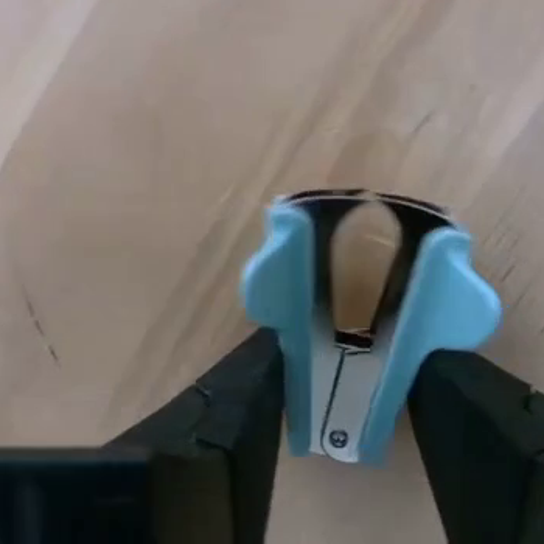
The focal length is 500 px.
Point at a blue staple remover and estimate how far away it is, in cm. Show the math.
Position in the image: (352, 370)
Opposite edges: (280, 346), (484, 280)
Size in the image = sqrt((484 - 280)**2 + (346 - 280)**2) = 214 px
True size ~ 3.6 cm
Depth = focal length * true size / size in the image = 500 * 3.6 / 214 = 8.4 cm
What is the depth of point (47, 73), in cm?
10.0
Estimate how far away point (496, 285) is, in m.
0.098
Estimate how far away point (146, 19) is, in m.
0.098
